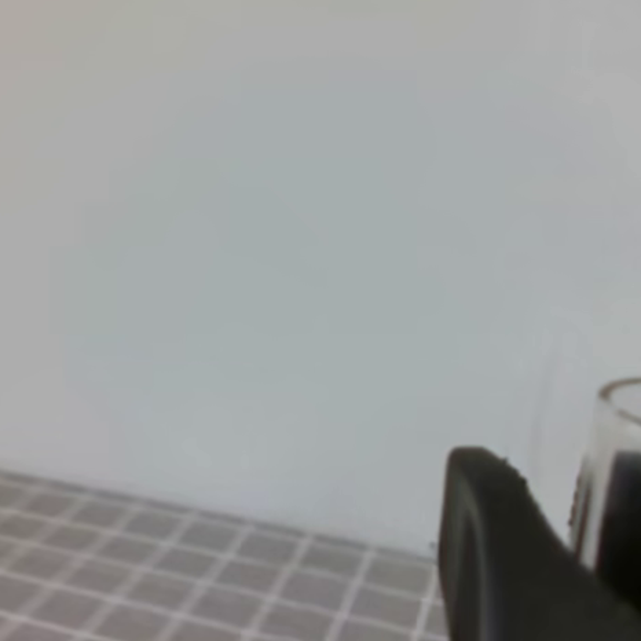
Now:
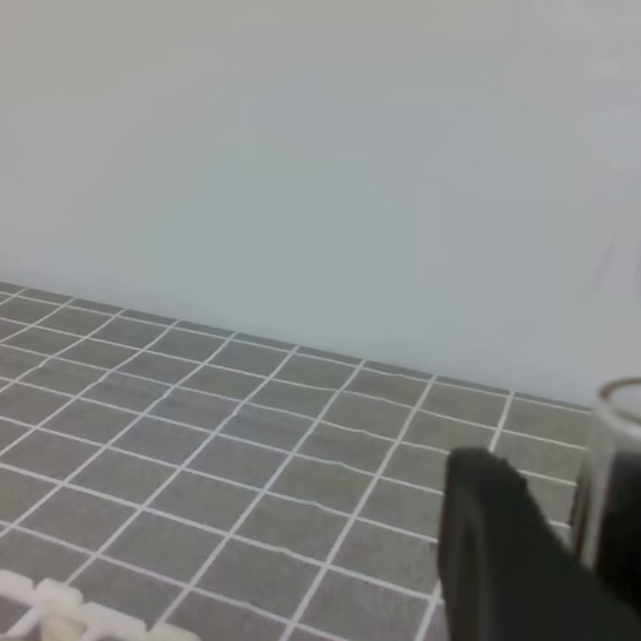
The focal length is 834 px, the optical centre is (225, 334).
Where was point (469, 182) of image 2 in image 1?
[392, 383]
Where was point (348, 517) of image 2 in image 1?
out of view
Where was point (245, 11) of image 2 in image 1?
[198, 246]
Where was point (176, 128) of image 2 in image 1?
[142, 335]
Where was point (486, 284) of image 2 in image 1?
[413, 466]
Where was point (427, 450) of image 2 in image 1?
[371, 623]
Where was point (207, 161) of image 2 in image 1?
[169, 362]
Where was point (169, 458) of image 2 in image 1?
out of view
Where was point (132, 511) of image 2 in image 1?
out of view
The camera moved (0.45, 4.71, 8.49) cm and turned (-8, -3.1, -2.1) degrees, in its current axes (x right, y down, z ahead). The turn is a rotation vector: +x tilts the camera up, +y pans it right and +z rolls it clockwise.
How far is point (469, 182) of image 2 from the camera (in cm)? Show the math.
Same point in image 1: (392, 383)
Lens distortion: small
With the camera's turn undone = (392, 383) rotated by (8, 3.1, 2.1) degrees = (440, 273)
Parallax in y = 273 − 182 = 91 px
Pixels from centre = 273 − 334 = -61 px
Depth = (focal length × move down − pixels from centre × move ahead) ÷ parallax = (834 × 4.71 − (-61) × 8.49) ÷ 91 = (3928.14 − (-517.89)) ÷ 91 = 4446.03 ÷ 91 = 48.9 cm
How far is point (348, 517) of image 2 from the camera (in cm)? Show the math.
Same point in image 1: out of view, so can't triangulate
Estimated depth ≈ 41.5 cm
